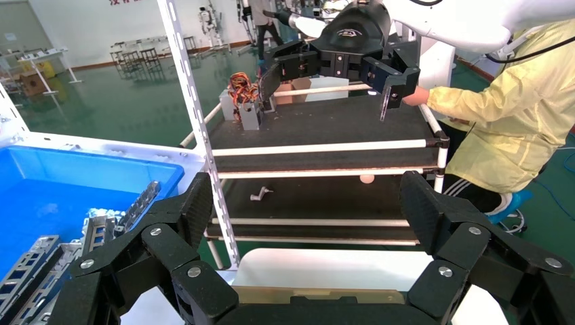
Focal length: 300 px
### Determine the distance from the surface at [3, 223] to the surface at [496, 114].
48.1 inches

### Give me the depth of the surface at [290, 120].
59.1 inches

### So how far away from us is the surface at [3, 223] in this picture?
19.2 inches

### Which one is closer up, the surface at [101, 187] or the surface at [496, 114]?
the surface at [101, 187]

